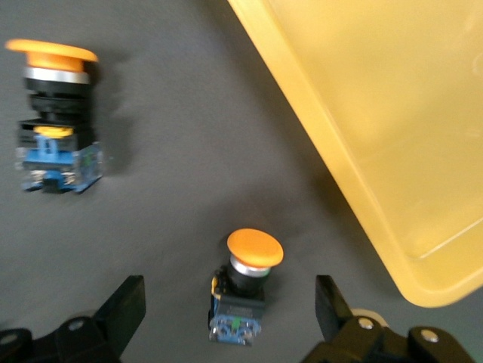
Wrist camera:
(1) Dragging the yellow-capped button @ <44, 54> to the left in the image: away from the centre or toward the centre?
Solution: away from the centre
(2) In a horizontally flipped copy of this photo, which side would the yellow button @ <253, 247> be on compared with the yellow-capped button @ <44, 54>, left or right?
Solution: left
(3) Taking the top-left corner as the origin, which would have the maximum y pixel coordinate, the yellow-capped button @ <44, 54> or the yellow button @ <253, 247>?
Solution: the yellow button
